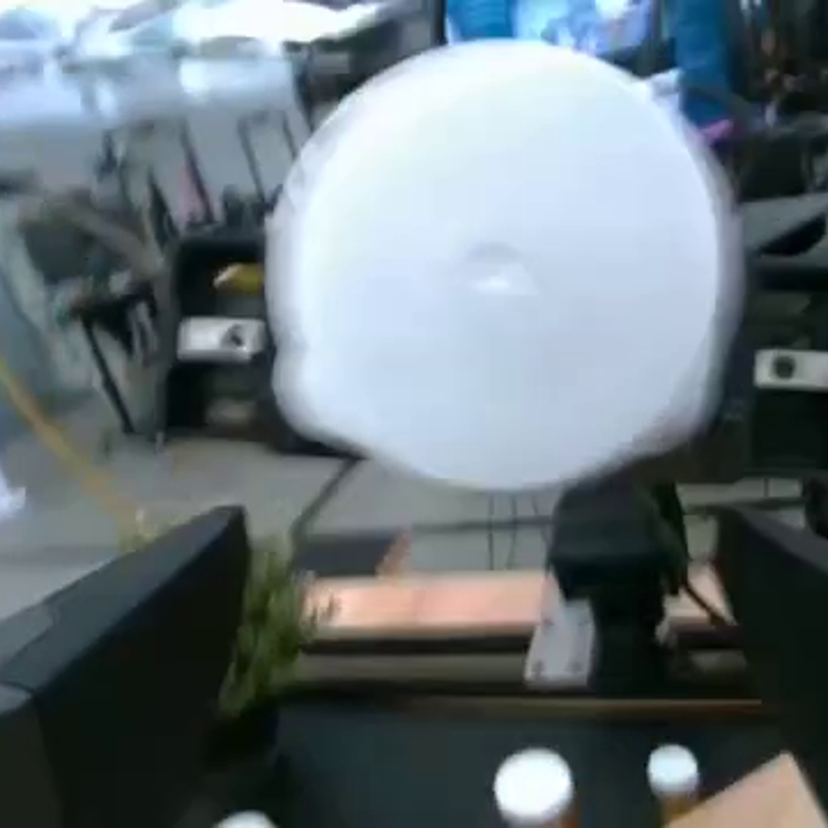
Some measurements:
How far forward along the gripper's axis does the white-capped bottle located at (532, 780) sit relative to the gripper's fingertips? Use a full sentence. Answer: Only counting the approach direction, the white-capped bottle located at (532, 780) is forward of the fingertip plane by 9.6 inches.
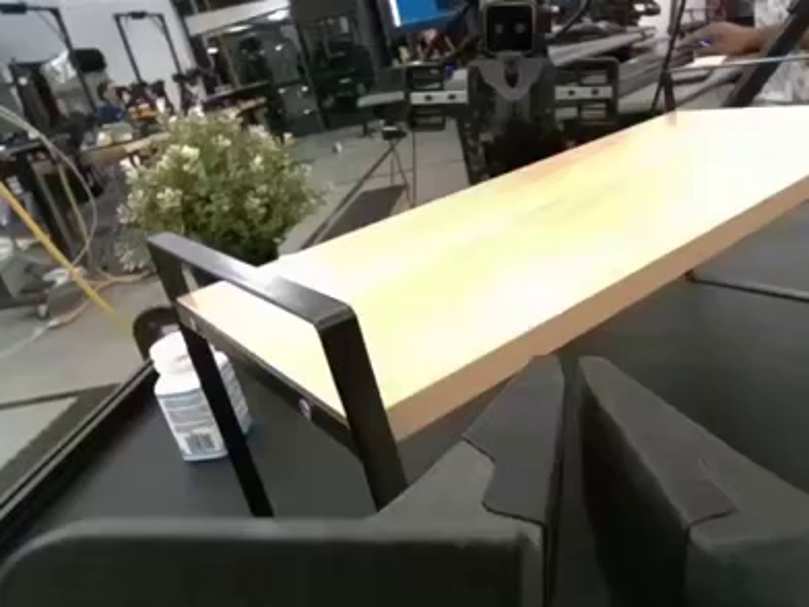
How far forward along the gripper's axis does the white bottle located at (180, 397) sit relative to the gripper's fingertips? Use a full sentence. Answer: Only counting the approach direction, the white bottle located at (180, 397) is forward of the fingertip plane by 11.7 inches.
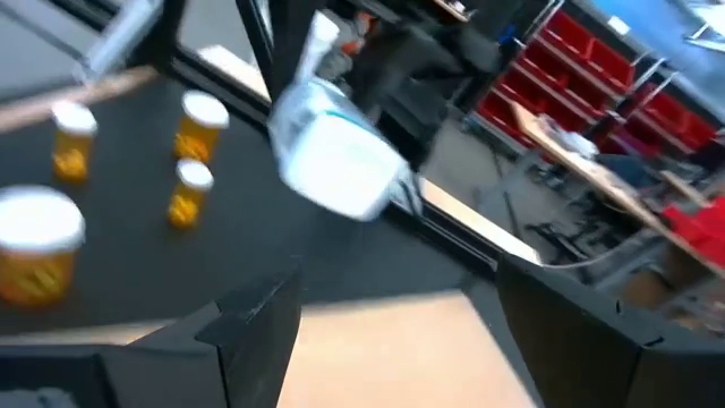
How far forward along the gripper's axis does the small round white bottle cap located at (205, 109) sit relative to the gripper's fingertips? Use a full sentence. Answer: Only counting the approach direction, the small round white bottle cap located at (205, 109) is forward of the fingertip plane by 12.1 inches.
